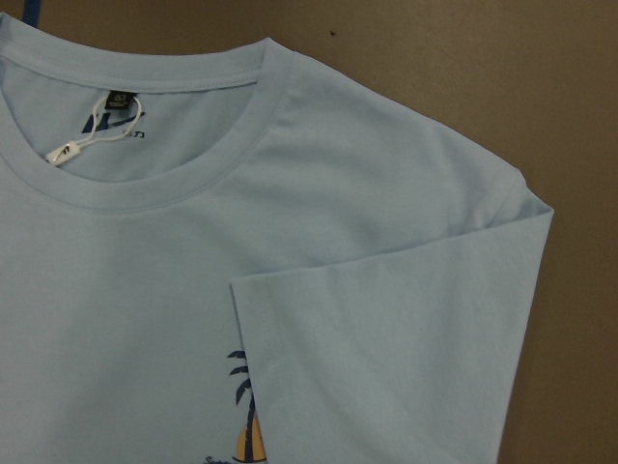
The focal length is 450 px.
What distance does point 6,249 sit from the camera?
10.02 inches

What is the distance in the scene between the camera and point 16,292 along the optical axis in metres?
0.252

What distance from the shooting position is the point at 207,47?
27.1cm

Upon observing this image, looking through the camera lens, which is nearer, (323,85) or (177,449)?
(177,449)

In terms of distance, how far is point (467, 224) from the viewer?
0.258 metres

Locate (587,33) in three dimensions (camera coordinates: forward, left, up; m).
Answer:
(0.273, -0.171, 0.121)

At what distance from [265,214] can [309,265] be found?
39 mm

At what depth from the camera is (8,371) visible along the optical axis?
0.246 meters

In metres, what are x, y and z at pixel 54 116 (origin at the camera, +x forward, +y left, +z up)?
(0.265, 0.152, 0.068)

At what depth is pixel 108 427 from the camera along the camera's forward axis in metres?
0.243

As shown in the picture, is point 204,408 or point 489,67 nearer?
point 204,408

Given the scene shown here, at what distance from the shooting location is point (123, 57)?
0.269 m

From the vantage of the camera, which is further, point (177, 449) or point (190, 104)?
point (190, 104)

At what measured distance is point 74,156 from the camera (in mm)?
261

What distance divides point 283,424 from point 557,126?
0.769 feet

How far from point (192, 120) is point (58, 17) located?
108mm

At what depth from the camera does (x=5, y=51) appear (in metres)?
0.269

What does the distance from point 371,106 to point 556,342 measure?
171 mm

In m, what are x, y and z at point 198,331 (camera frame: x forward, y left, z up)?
(0.250, 0.063, -0.056)

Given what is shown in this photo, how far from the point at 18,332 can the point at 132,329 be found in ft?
0.210

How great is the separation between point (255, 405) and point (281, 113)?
16.7 centimetres
